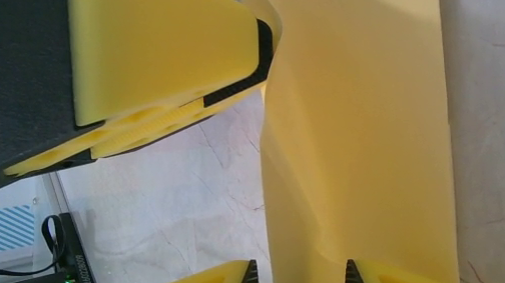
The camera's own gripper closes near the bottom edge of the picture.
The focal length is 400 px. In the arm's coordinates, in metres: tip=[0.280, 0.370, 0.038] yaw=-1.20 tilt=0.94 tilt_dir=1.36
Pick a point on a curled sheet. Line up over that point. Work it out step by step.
Curled sheet: pixel (356, 140)
Where the gripper would land: (368, 256)
Gap right in the picture ≈ -0.003 m
Gap up in the picture ≈ 0.032 m
Picture right, in the arm's axes = (cos(yaw), sin(yaw)) = (cos(-1.20), sin(-1.20)) = (0.362, -0.932)
Picture up, in the arm's axes = (-sin(yaw), cos(yaw)) = (0.932, 0.362)
Move = gap right × picture right + gap up × picture up = -0.003 × (0.362, -0.932) + 0.032 × (0.932, 0.362) = (0.029, 0.014) m
Goal = tip + move = (0.280, 0.370) + (0.029, 0.014) = (0.309, 0.384) m
Length of the move = √(0.029² + 0.014²) = 0.032 m
Lined up before moving (within 0.02 m)? 0.032 ≥ 0.02, so no
